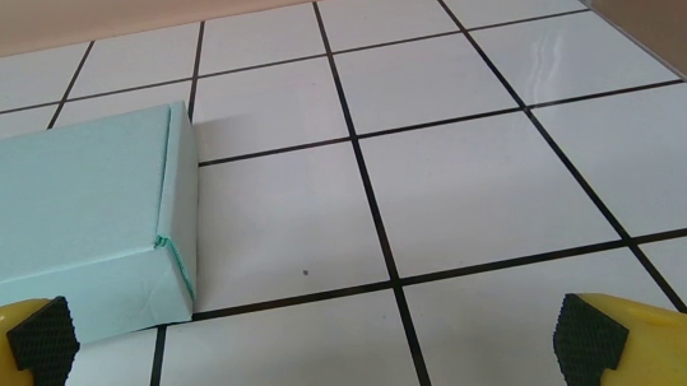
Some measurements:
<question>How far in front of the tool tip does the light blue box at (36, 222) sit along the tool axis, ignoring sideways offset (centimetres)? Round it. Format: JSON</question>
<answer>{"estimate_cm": 10}</answer>
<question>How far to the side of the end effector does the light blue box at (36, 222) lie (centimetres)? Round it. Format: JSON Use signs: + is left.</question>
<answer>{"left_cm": 11}</answer>
